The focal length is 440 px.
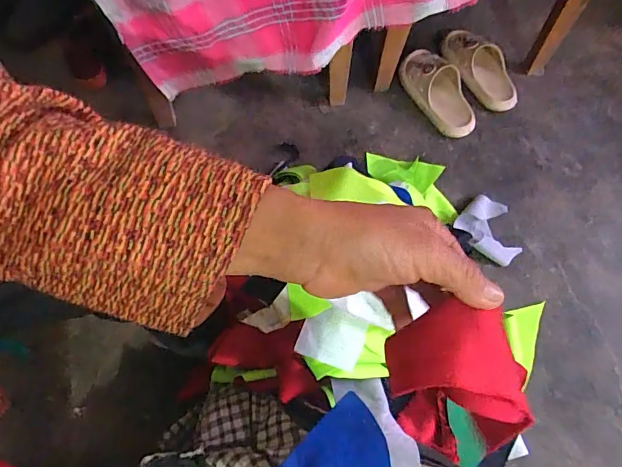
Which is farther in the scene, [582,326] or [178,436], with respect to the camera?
[582,326]

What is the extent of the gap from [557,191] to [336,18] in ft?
1.737

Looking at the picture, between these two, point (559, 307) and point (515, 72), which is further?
point (515, 72)

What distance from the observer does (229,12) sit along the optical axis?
25.99 inches

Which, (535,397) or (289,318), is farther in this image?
(535,397)

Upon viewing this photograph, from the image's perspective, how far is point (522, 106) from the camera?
927 mm

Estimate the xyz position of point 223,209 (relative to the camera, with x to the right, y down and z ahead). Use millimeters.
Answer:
(-46, -13, 230)

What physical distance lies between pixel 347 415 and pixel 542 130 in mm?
753

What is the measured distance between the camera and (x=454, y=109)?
2.928 ft

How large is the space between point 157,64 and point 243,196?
59.7 centimetres

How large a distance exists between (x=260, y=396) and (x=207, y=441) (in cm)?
8.1

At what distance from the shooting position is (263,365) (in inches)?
22.50

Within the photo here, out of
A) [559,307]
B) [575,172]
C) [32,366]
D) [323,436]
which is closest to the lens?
[323,436]

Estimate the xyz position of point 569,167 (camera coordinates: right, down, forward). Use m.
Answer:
(0.512, -0.130, 0.865)

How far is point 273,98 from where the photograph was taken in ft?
3.095

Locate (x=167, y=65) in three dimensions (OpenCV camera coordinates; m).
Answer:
(-0.238, -0.279, 0.727)

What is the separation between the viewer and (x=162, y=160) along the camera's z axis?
9.25 inches

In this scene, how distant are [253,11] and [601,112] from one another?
2.480 feet

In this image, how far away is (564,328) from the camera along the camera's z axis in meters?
0.724

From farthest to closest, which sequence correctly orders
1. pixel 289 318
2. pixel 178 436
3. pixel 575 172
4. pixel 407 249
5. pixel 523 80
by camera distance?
1. pixel 523 80
2. pixel 575 172
3. pixel 178 436
4. pixel 289 318
5. pixel 407 249

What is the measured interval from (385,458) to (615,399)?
1.443 ft

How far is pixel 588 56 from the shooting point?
3.263 ft

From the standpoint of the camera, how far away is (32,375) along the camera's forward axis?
0.655m
